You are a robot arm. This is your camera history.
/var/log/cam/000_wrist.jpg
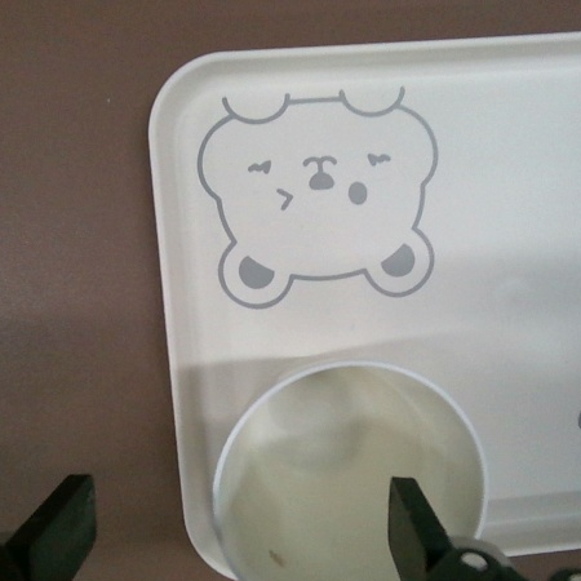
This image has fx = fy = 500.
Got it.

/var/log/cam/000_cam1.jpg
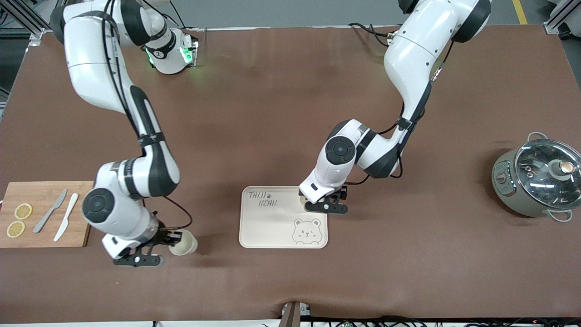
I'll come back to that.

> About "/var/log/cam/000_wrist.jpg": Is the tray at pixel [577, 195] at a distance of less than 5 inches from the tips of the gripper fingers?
No
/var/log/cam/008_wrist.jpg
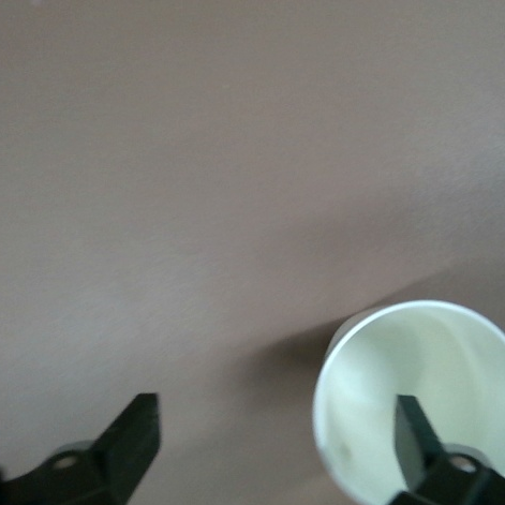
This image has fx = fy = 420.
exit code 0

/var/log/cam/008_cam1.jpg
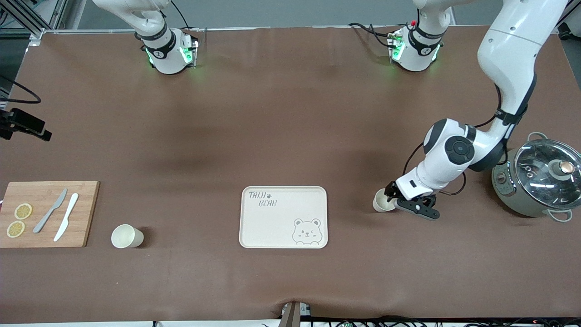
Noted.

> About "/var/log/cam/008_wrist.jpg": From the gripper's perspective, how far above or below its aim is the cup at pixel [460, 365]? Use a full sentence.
In end-effector coordinates, the vertical delta from the gripper's pointing axis to the cup at pixel [460, 365] is 0.5 inches up.
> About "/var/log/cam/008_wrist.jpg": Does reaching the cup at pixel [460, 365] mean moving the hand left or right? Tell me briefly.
The cup at pixel [460, 365] lies to the gripper's right.
